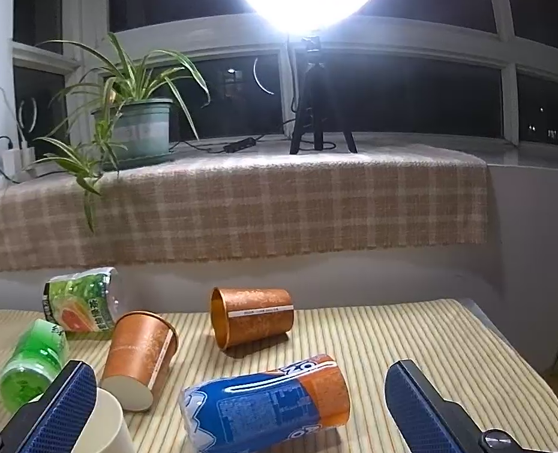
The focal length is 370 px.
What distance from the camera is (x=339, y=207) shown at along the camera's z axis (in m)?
0.50

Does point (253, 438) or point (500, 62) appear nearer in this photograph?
point (253, 438)

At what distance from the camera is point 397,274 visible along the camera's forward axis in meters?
0.53

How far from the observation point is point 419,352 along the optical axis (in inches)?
14.70

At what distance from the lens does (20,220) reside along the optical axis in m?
0.48

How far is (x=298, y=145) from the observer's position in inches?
22.26

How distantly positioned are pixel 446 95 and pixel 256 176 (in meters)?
1.07

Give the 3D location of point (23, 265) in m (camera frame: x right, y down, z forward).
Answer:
(-0.415, 0.056, 0.496)

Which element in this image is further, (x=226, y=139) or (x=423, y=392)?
(x=226, y=139)

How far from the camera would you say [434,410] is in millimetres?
78

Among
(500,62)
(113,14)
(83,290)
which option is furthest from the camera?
(500,62)

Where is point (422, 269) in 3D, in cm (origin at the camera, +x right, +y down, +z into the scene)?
(21.8, 6.1, 52.8)

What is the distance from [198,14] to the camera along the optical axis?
109.0cm

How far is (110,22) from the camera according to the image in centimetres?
107.1

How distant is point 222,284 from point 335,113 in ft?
1.04

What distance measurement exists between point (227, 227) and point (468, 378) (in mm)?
354

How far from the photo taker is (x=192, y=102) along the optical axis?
1.20 m

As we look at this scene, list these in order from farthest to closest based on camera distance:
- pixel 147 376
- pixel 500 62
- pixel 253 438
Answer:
1. pixel 500 62
2. pixel 147 376
3. pixel 253 438

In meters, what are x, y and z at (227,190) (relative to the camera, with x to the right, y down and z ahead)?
(-0.068, -0.047, 0.482)

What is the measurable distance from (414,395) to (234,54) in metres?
1.24

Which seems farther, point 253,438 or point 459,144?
point 459,144

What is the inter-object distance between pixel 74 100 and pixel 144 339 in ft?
3.56

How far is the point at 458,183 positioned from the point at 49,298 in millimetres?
576
